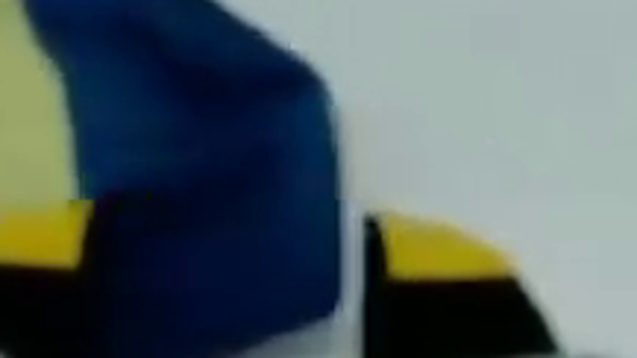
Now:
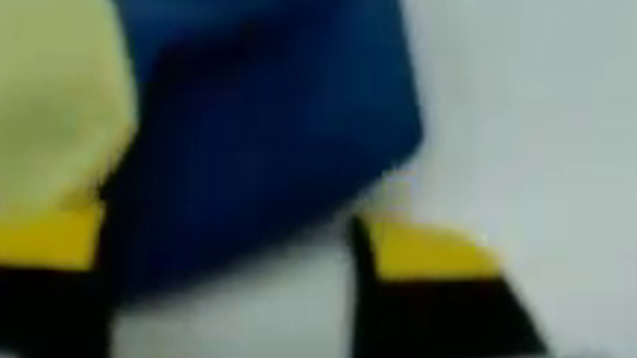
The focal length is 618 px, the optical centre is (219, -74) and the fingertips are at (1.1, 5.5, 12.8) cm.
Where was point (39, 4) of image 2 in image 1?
[8, 113]
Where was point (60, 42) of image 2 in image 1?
[23, 157]
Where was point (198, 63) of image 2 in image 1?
[146, 207]
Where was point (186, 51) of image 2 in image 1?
[133, 197]
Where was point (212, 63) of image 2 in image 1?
[161, 210]
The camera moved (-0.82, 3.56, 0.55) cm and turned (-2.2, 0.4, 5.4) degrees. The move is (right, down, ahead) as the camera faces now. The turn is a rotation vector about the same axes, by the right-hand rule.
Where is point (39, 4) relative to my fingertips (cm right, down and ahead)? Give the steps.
Match in image 1: (8, 113)
Lens distortion: too large to triangulate
Depth ≈ 17.8 cm
Right of the camera ≈ -5.4 cm
Down from the camera ≈ 2.3 cm
From the fingertips = (right, down, depth) - fingertips = (-5.4, 2.3, 17.8) - (1.1, 5.5, 12.8) = (-6.5, -3.2, 5.0) cm
Between the fingers? no
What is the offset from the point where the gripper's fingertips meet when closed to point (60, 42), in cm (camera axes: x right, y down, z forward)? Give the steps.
Match in image 1: (23, 157)
Lens distortion: too large to triangulate
Depth ≈ 16.1 cm
Right of the camera ≈ -4.3 cm
Down from the camera ≈ 3.1 cm
From the fingertips = (right, down, depth) - fingertips = (-4.3, 3.1, 16.1) - (1.1, 5.5, 12.8) = (-5.4, -2.4, 3.3) cm
Between the fingers? no
